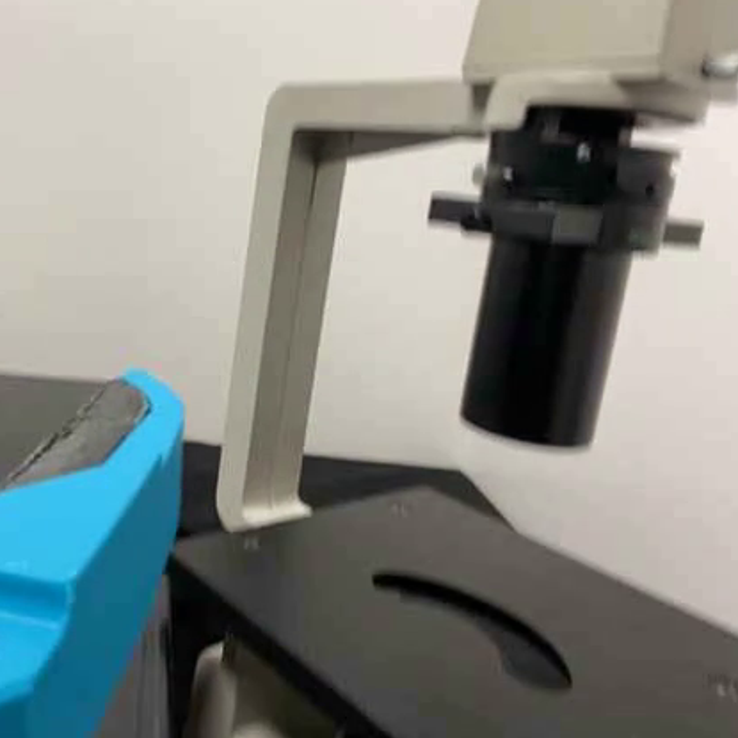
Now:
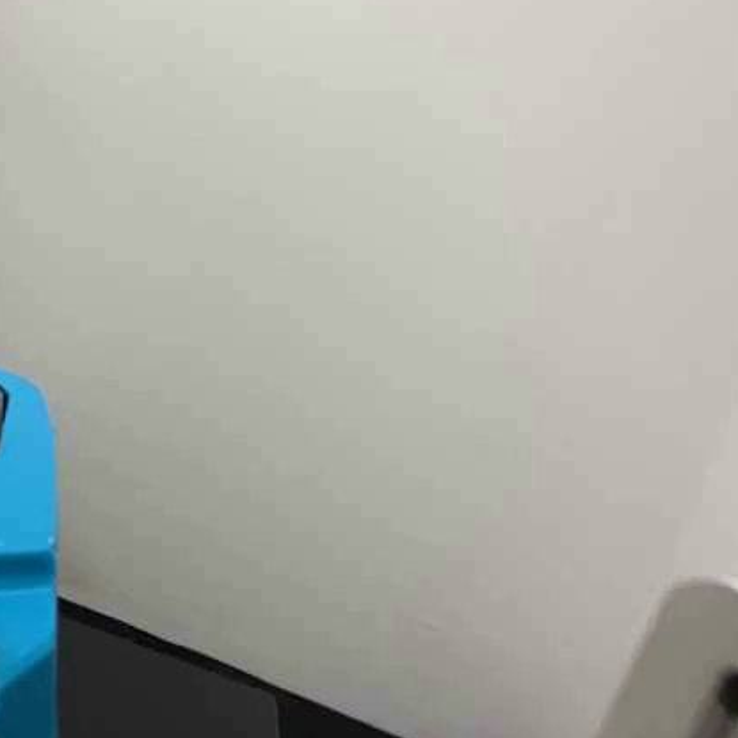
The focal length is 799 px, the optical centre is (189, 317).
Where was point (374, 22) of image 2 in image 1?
out of view
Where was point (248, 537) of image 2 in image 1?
[156, 330]
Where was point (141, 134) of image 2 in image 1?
out of view
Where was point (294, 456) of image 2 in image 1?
[176, 252]
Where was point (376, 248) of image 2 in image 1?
[198, 54]
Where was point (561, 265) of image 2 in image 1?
[353, 29]
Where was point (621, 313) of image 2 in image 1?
[411, 58]
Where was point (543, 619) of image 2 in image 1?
[407, 330]
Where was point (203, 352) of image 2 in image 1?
[77, 184]
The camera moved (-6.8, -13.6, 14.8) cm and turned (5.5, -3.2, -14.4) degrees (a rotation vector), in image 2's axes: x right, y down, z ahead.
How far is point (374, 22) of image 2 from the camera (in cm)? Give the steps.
In image 1: out of view, so can't triangulate
Estimated depth ≈ 86.4 cm
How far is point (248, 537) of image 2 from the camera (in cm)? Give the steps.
In image 1: (156, 330)
Lens distortion: small
Without the rotation = (156, 330) rotated by (-5.5, 3.2, 14.4) degrees = (188, 403)
Shift in y = 403 - 537 = -134 px
Pixels from centre = 403 - 317 = 86 px
Depth = (focal length · move down - pixels from centre · move ahead) / shift = (799 · (-13.6) - 86 · 14.8) / (-134) = (-10866.4 - 1272.8) / (-134) = -12139.2 / (-134) = 90.6 cm
